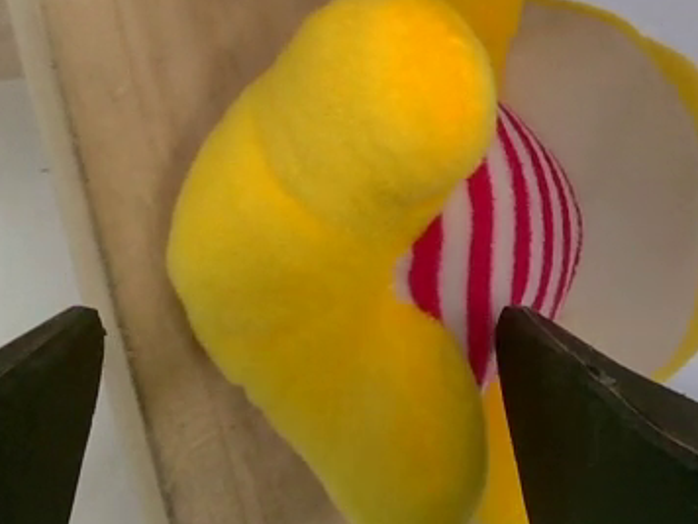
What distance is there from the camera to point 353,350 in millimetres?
157

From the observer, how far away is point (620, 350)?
0.208 metres

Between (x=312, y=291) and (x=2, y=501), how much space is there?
0.069 metres

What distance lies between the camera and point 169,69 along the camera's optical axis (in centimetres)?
18.3

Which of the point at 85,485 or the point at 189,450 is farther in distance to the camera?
the point at 85,485

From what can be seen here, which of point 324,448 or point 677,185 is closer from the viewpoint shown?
point 324,448

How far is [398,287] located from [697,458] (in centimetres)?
8.2

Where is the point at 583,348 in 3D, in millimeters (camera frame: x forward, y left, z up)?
(119, -36, -13)

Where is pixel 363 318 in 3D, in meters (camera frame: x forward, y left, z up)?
(0.156, -0.003, -0.011)

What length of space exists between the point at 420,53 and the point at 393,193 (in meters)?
0.025

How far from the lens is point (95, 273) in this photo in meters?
0.173

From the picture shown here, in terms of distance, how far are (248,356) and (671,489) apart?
0.327ft

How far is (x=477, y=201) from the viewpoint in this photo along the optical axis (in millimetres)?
162

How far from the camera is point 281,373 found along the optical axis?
0.530ft

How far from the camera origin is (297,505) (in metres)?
0.207

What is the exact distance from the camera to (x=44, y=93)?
0.168 metres

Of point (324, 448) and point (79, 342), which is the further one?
point (324, 448)
